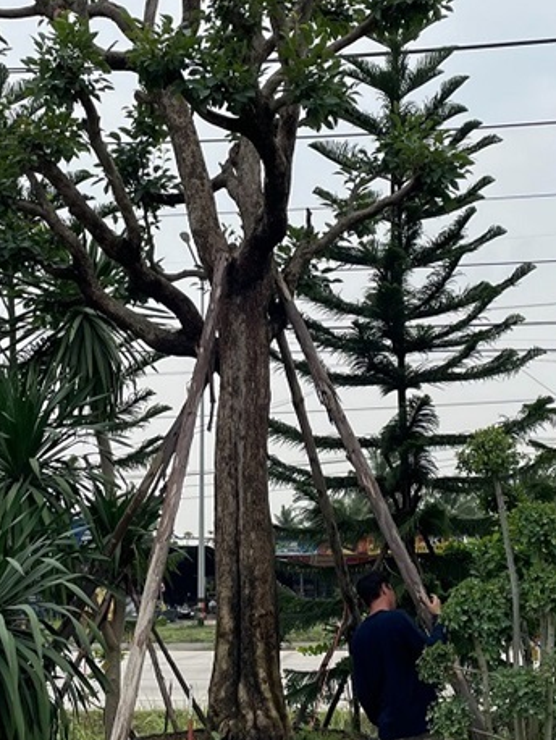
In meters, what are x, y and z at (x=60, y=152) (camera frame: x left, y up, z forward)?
(1.17, 1.17, 6.64)

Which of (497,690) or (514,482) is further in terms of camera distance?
(514,482)

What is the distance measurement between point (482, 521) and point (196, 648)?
1651cm

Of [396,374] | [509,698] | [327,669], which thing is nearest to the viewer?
[509,698]

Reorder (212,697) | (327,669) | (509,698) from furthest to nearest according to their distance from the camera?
(327,669) > (212,697) > (509,698)

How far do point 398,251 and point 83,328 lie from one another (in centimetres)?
242

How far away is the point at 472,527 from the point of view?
9092 millimetres

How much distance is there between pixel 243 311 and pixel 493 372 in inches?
125

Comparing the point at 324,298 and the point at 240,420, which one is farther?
the point at 324,298

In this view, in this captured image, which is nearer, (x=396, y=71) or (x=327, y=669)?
(x=327, y=669)

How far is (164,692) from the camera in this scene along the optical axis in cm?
722

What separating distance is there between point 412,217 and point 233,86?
3746 millimetres

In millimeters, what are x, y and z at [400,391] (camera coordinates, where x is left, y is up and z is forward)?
(-933, -166, 9474)

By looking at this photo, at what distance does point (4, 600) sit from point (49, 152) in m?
2.37

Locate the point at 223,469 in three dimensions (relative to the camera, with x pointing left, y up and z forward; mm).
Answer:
(302, -553, 6930)

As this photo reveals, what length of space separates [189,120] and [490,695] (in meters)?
4.06

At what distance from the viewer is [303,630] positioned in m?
9.66

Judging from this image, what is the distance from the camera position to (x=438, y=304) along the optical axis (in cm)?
948

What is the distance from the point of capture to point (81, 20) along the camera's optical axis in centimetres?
665

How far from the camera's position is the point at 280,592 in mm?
9130

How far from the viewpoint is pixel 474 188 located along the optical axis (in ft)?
30.4

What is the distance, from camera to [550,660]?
16.5 feet

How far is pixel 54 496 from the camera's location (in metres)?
7.33
